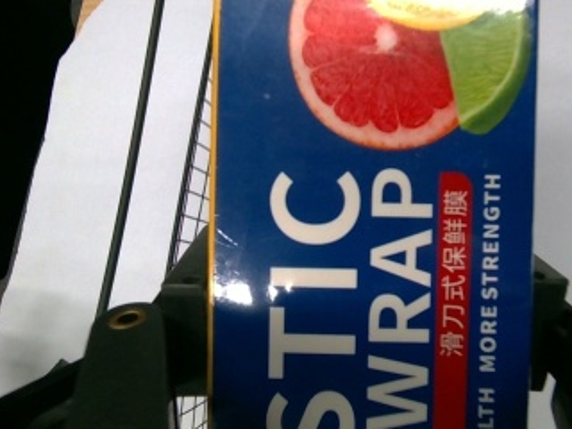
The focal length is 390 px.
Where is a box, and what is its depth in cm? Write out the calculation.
Location: (370, 256)
Edges: (213, 214), (531, 214)
Size in pixels = 531 - 213 = 318 px
True size: about 4.6 cm
Distance from the camera = focal length * true size / size in pixels = 390 * 4.6 / 318 = 5.6 cm
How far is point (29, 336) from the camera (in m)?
0.31
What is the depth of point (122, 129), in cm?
32.5
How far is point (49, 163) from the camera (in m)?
0.34
